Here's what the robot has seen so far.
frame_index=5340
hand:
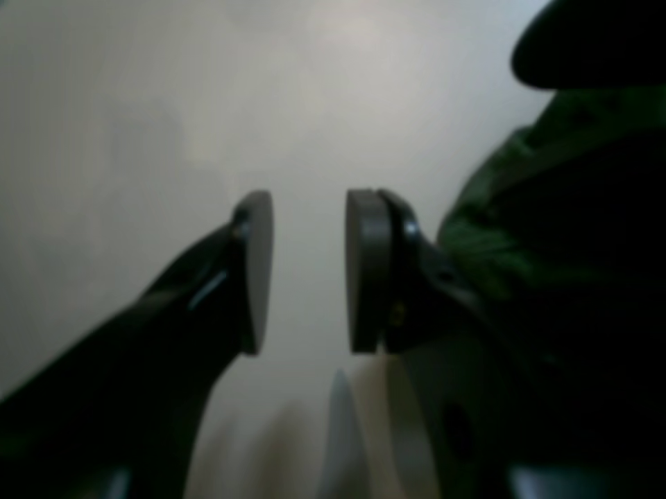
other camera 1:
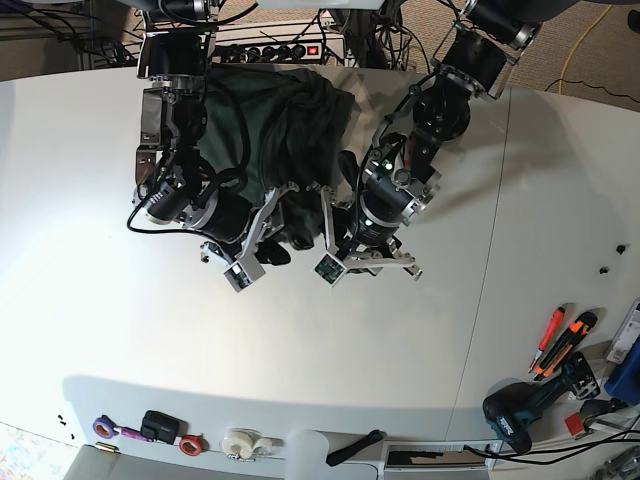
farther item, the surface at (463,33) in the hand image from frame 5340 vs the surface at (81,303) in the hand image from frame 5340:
surface at (81,303) in the hand image from frame 5340
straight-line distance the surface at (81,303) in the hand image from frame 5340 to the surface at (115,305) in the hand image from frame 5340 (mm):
26
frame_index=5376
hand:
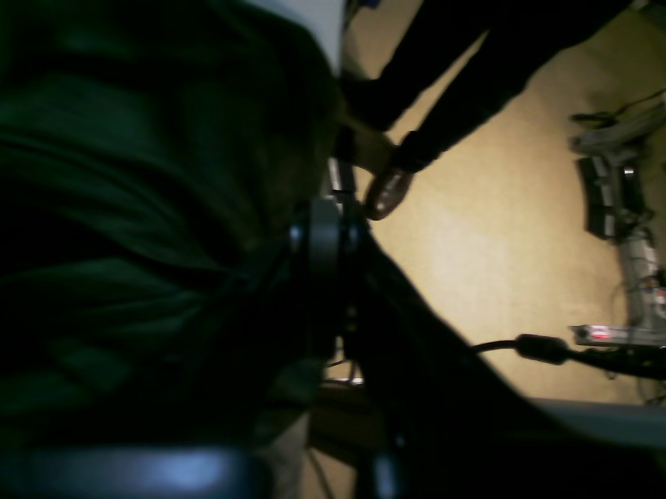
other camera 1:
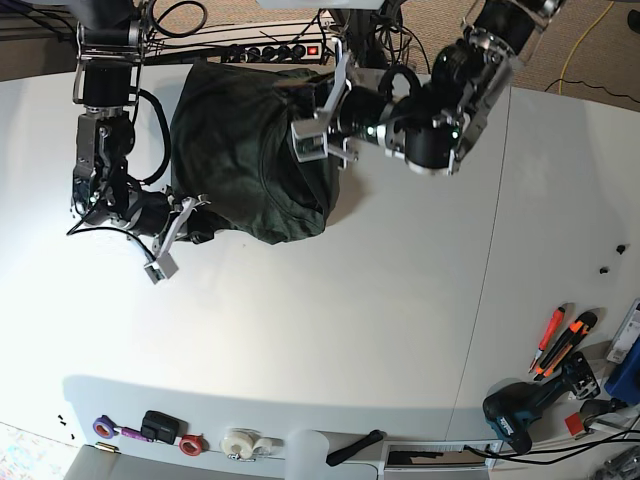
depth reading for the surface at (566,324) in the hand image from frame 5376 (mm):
1404
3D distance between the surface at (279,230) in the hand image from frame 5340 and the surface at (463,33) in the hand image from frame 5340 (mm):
131
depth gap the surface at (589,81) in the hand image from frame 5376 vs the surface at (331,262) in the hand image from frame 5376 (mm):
1832
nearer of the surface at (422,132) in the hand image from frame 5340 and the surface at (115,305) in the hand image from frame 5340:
surface at (422,132) in the hand image from frame 5340
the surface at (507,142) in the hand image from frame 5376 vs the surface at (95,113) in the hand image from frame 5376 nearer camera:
surface at (95,113) in the hand image from frame 5376
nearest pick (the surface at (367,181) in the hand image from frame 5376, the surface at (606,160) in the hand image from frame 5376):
surface at (367,181) in the hand image from frame 5376
